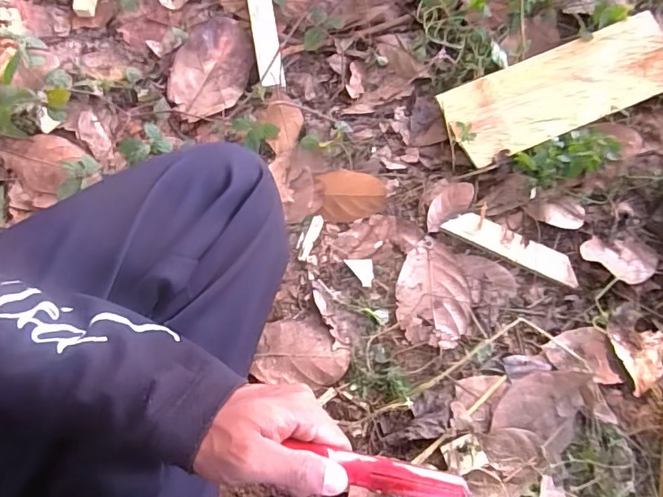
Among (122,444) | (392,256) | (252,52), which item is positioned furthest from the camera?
(252,52)

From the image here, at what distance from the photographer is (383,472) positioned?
312mm

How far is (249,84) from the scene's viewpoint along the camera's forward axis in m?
0.677

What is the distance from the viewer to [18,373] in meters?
0.303

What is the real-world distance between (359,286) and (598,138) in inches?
12.80

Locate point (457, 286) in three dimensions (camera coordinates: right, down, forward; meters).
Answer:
(0.144, 0.043, 0.583)

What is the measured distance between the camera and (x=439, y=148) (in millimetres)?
648

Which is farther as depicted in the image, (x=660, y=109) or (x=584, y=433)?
(x=660, y=109)

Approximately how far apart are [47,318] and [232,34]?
49.4cm

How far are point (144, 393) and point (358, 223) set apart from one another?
362 mm

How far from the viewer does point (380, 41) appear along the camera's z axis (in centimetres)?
70.1

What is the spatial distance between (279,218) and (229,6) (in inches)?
15.47

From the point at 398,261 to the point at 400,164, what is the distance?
0.423 feet

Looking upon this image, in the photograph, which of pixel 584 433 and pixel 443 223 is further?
pixel 443 223

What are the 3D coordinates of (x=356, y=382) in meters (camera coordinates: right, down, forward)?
(0.027, 0.142, 0.542)

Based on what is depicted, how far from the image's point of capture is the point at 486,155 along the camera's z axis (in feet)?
2.047

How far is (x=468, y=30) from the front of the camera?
0.665 meters

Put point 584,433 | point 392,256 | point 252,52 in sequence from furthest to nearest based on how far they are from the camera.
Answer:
point 252,52 > point 392,256 > point 584,433

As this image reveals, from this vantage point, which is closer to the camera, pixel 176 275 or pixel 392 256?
pixel 176 275

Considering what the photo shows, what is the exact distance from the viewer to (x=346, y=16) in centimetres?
70.5

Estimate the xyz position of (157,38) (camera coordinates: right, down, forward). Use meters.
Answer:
(-0.238, -0.288, 0.700)

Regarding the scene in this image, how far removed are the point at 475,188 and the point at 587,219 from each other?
13.1 cm

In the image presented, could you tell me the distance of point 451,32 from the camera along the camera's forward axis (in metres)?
0.668
